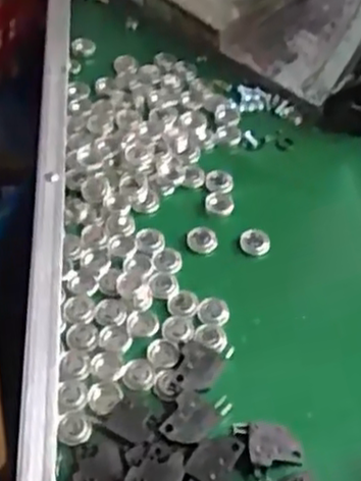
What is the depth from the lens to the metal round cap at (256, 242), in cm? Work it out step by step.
Opposite edges: (238, 242), (270, 242)
Actual size across the line of sight ≈ 2.1 cm
Size in the image = 270 - 238 = 32 px
Focal length ≈ 720 px
Distance from the camera = focal length × actual size / size in the image = 720 × 2.1 / 32 = 47.2 cm
